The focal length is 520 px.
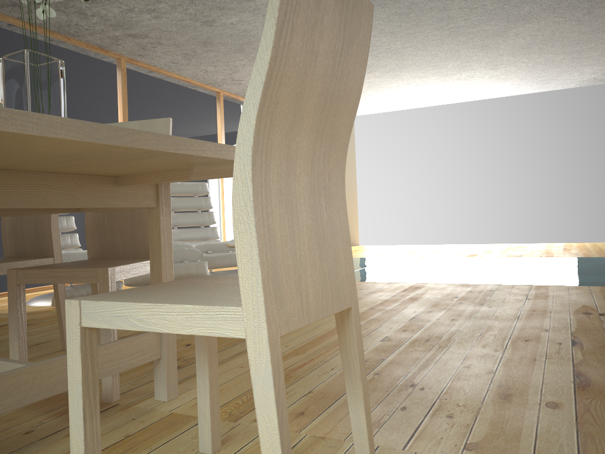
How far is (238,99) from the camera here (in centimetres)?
794

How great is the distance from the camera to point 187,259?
3.66 m

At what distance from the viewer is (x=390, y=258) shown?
6.75 metres

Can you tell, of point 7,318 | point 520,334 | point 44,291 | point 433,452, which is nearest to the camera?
point 433,452

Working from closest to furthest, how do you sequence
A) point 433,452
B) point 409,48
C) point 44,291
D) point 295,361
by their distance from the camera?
1. point 433,452
2. point 295,361
3. point 44,291
4. point 409,48

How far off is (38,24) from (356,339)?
4938 mm

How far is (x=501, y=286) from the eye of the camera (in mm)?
3926

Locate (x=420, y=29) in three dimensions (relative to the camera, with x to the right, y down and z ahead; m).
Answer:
(1.21, -1.86, 5.37)

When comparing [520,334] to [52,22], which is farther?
[52,22]

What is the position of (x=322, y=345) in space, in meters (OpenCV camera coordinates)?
(0.09, 0.60, 2.34)

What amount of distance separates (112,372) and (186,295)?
697 mm

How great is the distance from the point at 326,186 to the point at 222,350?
4.93ft

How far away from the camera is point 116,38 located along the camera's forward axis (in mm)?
5272

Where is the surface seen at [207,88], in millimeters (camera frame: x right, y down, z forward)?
(-1319, -1690, 7240)

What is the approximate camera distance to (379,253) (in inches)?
306

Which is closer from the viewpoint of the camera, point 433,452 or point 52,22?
point 433,452

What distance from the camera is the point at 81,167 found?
1281 mm

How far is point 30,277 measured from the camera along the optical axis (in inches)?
70.2

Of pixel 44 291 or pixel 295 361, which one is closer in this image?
pixel 295 361

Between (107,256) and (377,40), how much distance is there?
4.35 metres

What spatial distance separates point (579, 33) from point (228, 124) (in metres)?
4.59

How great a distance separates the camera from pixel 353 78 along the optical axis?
1.06 meters

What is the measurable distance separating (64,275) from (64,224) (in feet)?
9.61
